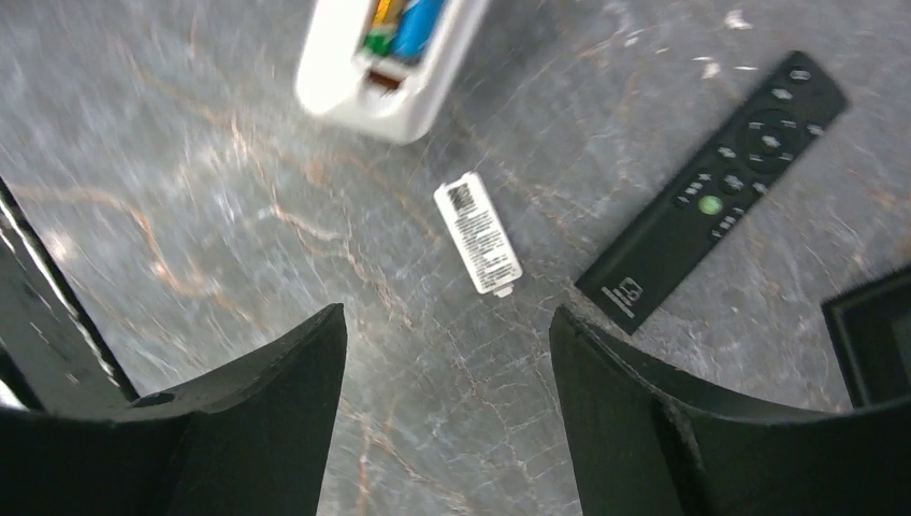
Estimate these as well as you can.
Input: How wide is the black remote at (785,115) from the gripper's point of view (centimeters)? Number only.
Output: 3.6
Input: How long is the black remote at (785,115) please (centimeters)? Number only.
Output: 14.9
